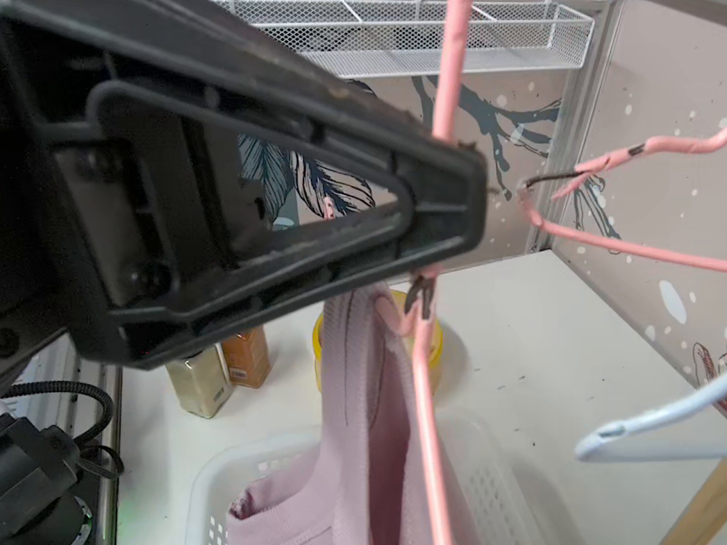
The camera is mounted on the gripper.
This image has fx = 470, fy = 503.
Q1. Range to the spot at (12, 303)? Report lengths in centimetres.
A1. approx. 9.8 centimetres

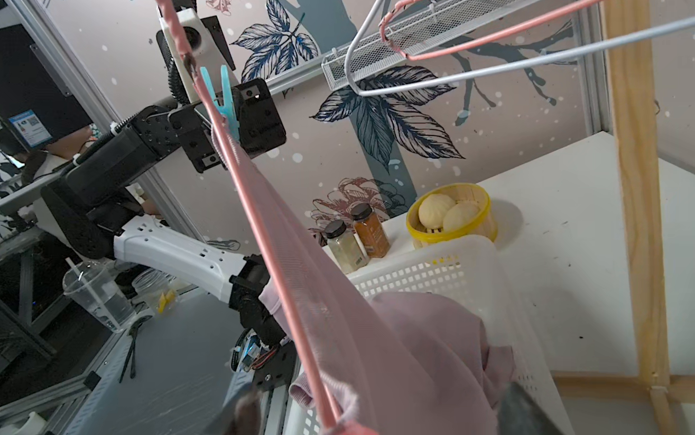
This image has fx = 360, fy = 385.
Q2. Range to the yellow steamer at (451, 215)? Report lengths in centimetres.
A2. approx. 64.3 centimetres

